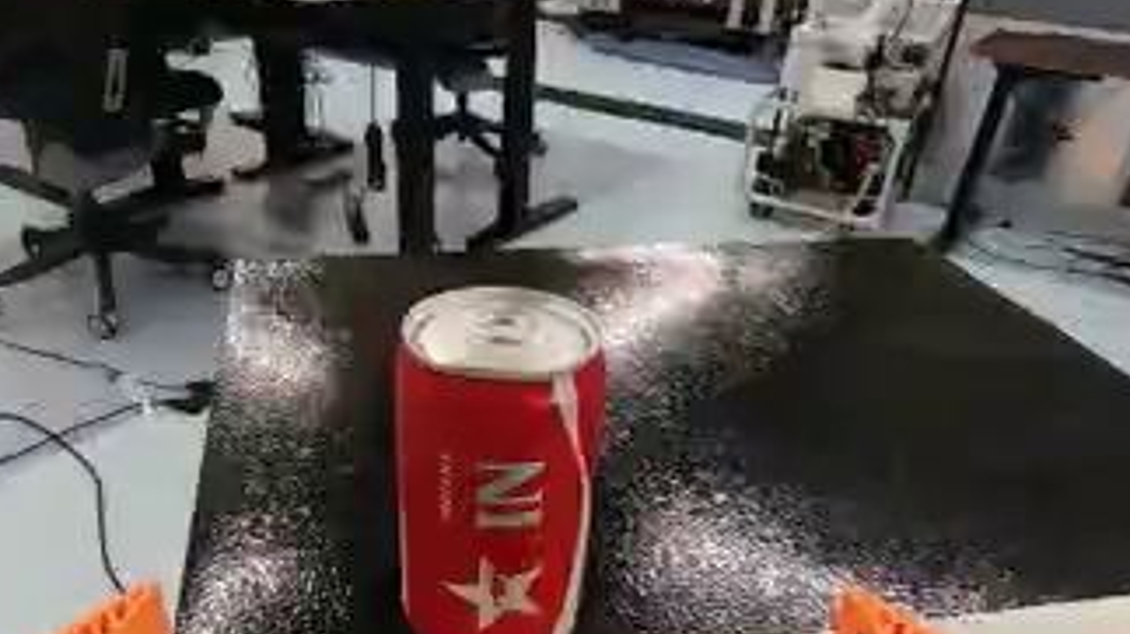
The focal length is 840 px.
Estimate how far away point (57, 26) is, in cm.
166.0
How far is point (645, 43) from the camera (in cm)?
553.2
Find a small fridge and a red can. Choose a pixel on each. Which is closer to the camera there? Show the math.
Small fridge: pixel (813, 439), depth ≈ 38.0 cm
Red can: pixel (502, 481), depth ≈ 22.0 cm
Compare the depths: 22.0 < 38.0
Answer: red can
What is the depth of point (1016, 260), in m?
2.794
